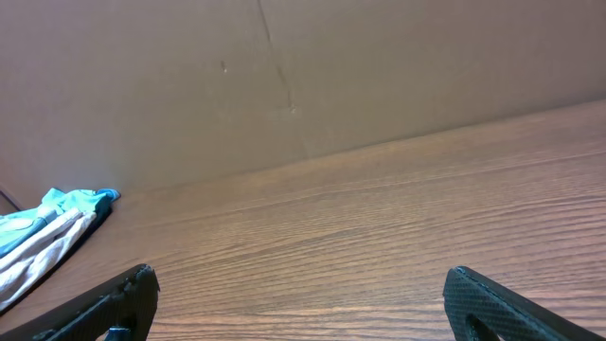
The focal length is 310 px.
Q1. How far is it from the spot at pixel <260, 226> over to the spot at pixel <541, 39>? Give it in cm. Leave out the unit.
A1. 54.5

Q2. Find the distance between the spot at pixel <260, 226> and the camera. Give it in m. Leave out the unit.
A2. 0.474

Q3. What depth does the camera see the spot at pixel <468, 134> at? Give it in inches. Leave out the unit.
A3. 21.7

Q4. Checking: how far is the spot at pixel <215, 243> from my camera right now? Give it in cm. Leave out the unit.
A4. 46.7

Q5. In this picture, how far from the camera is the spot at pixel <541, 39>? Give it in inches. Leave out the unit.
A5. 19.5

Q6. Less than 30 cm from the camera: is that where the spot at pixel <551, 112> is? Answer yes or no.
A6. No.

